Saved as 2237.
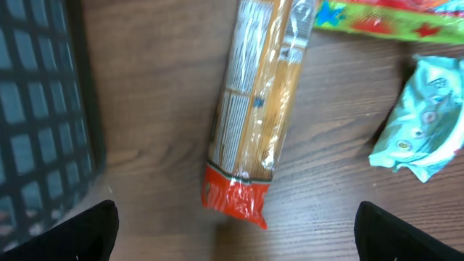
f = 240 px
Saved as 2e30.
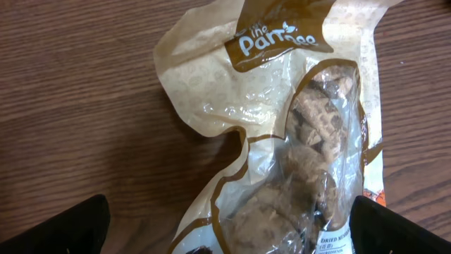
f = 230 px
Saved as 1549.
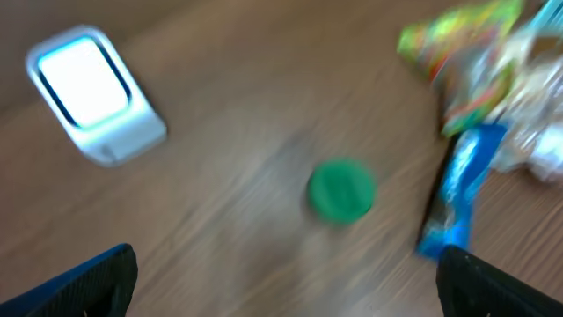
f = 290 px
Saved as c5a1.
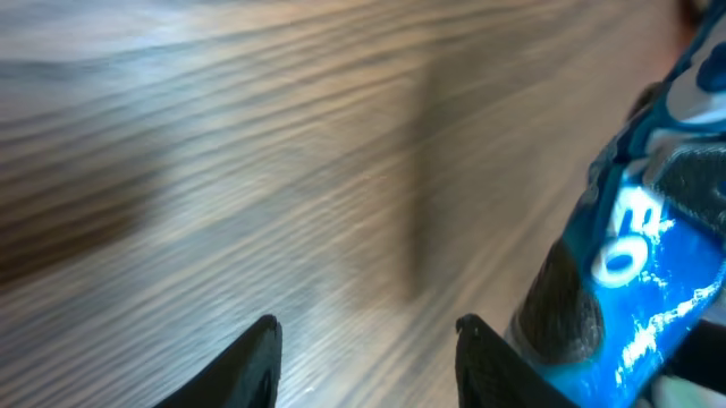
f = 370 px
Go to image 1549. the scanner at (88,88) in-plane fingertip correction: Left by 210 mm / up by 6 mm.
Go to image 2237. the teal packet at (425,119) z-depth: 226 mm.
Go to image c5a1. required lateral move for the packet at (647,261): Right.
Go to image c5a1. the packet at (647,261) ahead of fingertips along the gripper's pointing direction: 16 mm.
